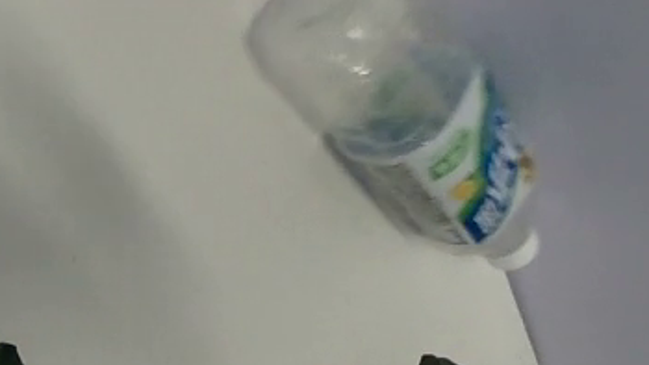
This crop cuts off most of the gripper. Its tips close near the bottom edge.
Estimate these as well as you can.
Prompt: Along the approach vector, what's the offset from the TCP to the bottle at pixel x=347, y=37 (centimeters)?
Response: 21.2

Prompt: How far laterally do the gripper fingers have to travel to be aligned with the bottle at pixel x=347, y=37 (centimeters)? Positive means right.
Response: +5.1

